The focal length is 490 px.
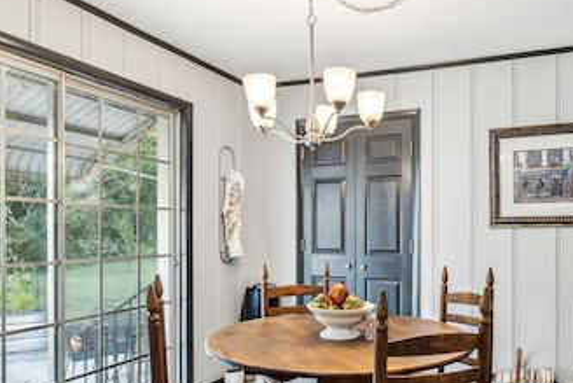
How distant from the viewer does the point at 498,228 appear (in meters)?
3.40

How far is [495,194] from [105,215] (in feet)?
8.58

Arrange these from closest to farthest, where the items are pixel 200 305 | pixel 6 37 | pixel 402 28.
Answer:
pixel 6 37
pixel 402 28
pixel 200 305

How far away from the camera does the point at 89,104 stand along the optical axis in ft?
10.6

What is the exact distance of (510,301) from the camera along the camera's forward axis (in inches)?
130

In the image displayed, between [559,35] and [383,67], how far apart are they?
1295mm

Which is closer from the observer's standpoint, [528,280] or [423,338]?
[423,338]

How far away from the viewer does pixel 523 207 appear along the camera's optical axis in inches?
131

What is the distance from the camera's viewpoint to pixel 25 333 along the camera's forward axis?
8.97ft

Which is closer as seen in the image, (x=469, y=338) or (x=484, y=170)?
(x=469, y=338)

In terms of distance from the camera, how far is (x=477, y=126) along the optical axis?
3.55 m

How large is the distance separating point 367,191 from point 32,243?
2.31 meters

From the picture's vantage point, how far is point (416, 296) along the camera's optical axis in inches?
145

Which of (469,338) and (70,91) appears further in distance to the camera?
(70,91)

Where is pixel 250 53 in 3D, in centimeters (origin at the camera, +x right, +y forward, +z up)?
(-22, 375, 98)

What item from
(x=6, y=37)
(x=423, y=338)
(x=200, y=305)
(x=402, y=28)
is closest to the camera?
(x=423, y=338)

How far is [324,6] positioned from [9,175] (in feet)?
6.18

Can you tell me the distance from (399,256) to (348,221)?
1.69 feet

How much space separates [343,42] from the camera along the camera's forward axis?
3.47 meters

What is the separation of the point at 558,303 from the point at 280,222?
2334 mm

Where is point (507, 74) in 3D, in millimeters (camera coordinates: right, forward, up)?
(1616, 3467, 845)

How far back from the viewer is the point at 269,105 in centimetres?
232

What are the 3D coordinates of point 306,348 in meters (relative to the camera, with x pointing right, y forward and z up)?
(0.09, 1.99, -0.65)
